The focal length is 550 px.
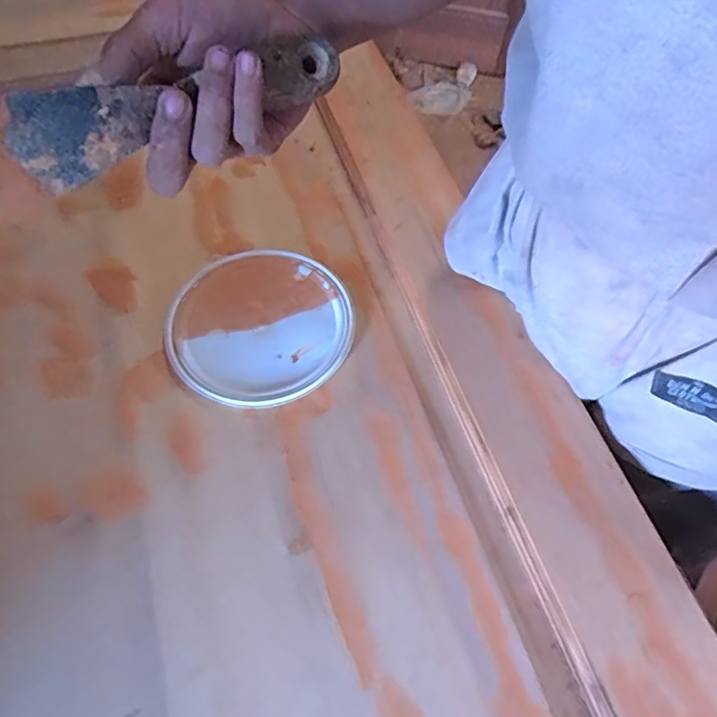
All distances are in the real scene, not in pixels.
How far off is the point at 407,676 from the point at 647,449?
0.884 ft

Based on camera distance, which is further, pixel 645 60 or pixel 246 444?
pixel 246 444

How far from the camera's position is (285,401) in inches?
19.42

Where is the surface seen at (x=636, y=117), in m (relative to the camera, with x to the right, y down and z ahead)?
(0.119, -0.103, 0.234)

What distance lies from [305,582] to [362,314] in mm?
258

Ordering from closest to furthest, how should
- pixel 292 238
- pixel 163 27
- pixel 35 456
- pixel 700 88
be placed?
pixel 700 88, pixel 163 27, pixel 35 456, pixel 292 238

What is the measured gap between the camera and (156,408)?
491 millimetres

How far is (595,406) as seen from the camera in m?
0.501

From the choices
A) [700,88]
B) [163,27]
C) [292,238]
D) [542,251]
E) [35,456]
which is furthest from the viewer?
[292,238]

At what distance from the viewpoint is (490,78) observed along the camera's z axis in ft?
7.151

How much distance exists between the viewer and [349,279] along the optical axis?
0.575m

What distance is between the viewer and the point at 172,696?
37.6 cm

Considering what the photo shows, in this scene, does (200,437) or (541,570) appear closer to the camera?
(541,570)

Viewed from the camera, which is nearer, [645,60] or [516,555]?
[645,60]

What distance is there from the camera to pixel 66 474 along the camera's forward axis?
1.496ft

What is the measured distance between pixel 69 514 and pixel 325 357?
9.82 inches

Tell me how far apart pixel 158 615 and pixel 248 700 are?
8.9 centimetres

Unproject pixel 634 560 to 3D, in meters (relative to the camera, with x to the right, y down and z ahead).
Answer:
(0.214, 0.157, 0.424)

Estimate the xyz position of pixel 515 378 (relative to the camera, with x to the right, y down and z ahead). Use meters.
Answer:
(0.147, 0.018, 0.513)

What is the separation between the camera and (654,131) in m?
0.233

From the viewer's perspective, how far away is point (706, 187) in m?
0.234

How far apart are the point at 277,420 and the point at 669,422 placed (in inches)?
12.63

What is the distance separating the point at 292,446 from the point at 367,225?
272mm
